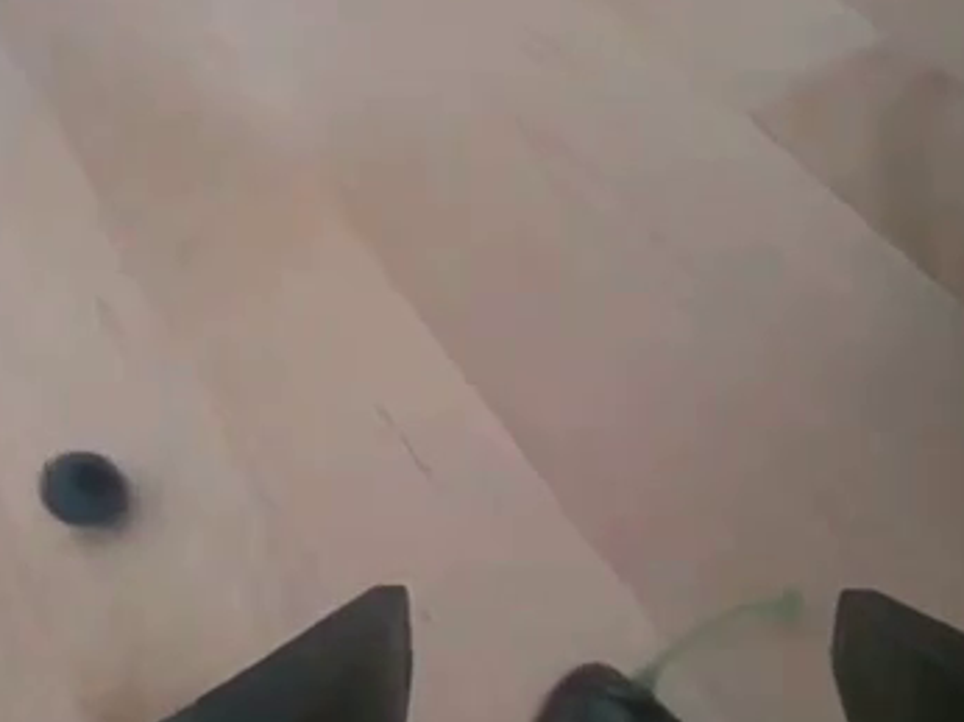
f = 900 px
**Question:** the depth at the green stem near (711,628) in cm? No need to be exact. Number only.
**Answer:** 17

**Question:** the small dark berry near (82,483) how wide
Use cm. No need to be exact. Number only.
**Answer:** 2

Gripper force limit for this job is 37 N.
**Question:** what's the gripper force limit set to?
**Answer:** The gripper force limit is 37 N.

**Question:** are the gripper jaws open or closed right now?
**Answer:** Open.

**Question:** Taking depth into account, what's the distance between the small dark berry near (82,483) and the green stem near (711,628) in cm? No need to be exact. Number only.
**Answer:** 14

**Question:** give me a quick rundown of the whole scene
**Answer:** A pale wooden surface with diagonal plank seams fills most of the view. A small dark round object sits on the left, and another dark round item with a thin green stem is at the bottom edge. Two dark gripper jaws come in from the bottom, one on each side of the stemmed item.

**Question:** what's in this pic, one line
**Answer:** A wrist-camera view of a light wood surface with two small dark round items, one with a green stem between the dark gripper jaws.

